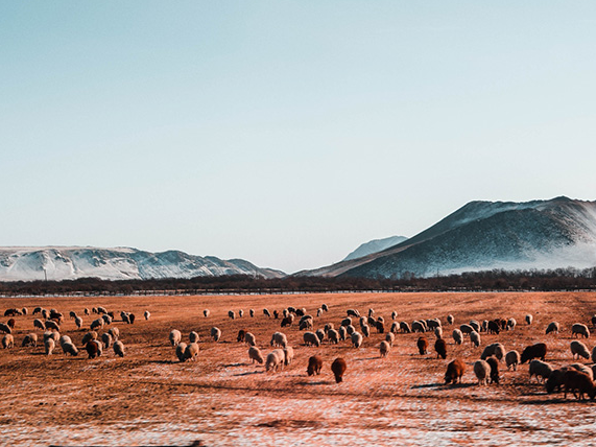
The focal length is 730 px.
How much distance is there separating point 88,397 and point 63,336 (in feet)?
59.5

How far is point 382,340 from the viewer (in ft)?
139

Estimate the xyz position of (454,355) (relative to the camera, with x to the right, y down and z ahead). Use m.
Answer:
(8.04, 6.77, 37.61)

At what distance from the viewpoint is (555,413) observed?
22.5 meters

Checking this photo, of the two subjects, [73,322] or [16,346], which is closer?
[16,346]

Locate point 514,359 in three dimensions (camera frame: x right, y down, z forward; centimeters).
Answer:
(928, 585, 3134)

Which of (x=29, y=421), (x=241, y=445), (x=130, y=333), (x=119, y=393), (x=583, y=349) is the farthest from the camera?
(x=130, y=333)

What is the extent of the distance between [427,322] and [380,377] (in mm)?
21990

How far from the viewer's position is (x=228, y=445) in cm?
1875

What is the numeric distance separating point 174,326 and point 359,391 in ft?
124

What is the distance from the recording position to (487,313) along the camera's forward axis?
72958 millimetres

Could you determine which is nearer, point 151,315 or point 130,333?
point 130,333

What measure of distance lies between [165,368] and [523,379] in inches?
641

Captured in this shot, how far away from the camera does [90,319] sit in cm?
7578

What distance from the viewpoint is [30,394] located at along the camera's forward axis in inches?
1088

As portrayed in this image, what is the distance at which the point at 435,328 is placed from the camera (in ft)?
167

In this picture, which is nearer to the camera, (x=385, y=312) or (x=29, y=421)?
(x=29, y=421)

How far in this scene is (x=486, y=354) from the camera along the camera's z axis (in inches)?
1308

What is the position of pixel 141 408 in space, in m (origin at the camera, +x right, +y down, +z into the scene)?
(-4.98, 5.91, 24.09)

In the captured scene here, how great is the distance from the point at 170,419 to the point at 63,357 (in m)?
20.1

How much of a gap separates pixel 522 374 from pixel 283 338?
48.7ft

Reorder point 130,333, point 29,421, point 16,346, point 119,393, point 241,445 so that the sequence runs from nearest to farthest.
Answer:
point 241,445 < point 29,421 < point 119,393 < point 16,346 < point 130,333

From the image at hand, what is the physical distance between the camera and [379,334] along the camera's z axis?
50286 mm
